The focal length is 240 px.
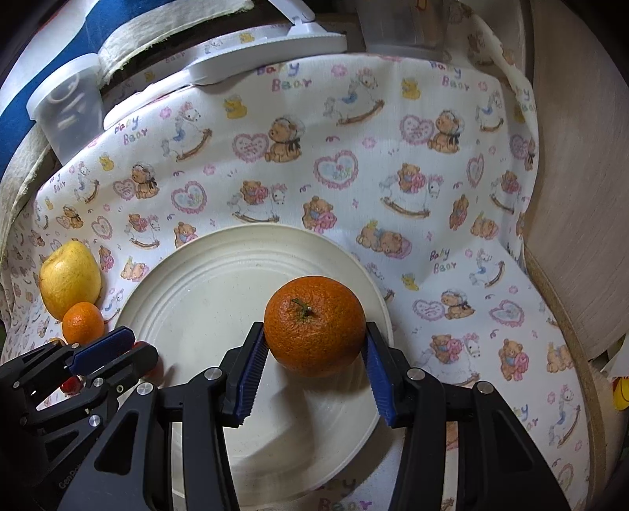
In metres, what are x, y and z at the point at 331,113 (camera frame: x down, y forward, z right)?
(-0.111, 0.152, 0.012)

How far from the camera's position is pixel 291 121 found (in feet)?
0.51

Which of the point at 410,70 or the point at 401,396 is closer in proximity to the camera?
the point at 401,396

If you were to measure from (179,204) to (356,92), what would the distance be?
177mm

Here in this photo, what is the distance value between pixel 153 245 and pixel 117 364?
15.6 cm

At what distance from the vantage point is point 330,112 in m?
0.15

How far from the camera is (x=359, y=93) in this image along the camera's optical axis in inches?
5.55

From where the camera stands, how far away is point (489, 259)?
0.665 feet

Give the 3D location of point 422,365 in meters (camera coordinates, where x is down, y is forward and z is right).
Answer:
(0.065, 0.136, 0.070)

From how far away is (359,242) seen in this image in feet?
0.70

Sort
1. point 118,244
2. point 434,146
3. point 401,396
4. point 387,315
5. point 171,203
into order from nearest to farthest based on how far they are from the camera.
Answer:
point 401,396, point 387,315, point 434,146, point 171,203, point 118,244

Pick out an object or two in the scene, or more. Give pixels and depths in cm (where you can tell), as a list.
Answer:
- cream plate [236, 283]: 17.8 cm
- striped blanket [47, 67]

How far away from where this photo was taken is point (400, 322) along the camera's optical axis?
6.63 inches

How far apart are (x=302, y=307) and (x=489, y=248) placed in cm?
22.5

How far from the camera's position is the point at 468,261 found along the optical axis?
20.7 cm

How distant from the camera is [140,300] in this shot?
0.519 feet

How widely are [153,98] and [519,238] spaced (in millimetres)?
387

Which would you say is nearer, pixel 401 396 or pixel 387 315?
pixel 401 396
